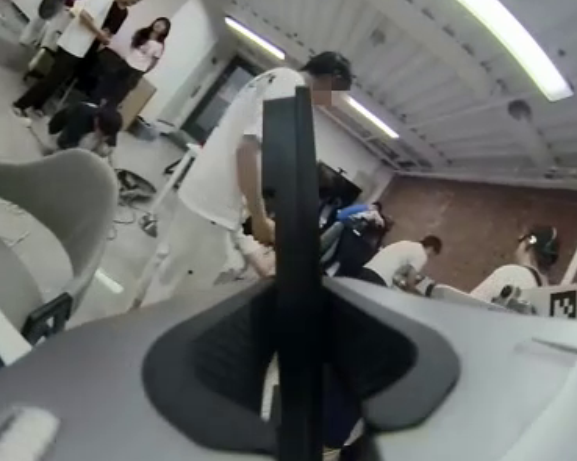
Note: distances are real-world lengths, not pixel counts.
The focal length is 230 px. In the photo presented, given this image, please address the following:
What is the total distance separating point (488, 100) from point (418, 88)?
1032 mm

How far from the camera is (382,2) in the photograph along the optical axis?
4.217 ft

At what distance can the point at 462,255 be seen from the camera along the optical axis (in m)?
2.559

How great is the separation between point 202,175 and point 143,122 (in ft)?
11.150

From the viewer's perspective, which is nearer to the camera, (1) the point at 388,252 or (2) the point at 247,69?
(1) the point at 388,252

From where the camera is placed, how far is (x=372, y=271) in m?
2.058

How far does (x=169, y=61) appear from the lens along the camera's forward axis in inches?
114.11

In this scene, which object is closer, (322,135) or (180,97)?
(180,97)

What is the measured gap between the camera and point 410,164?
14.650ft

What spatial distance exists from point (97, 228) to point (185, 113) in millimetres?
4953

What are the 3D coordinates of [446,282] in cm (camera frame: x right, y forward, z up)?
(184.4, 258.9, -69.7)

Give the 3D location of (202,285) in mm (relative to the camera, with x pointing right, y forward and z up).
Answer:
(-308, 855, -207)

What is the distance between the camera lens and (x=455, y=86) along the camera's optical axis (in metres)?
1.891

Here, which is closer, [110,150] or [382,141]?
[110,150]

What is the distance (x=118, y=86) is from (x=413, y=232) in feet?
14.936

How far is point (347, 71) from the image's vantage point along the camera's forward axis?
0.821 meters

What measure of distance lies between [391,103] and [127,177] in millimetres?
3672

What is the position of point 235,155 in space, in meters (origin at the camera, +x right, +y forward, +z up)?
(-0.180, 0.749, 0.246)

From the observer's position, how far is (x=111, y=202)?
1.749 ft

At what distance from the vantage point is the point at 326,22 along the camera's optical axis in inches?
84.91

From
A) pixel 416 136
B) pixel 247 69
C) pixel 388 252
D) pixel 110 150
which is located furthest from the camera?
pixel 247 69

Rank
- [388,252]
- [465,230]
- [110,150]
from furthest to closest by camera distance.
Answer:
[465,230], [388,252], [110,150]

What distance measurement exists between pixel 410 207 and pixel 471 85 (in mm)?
2682
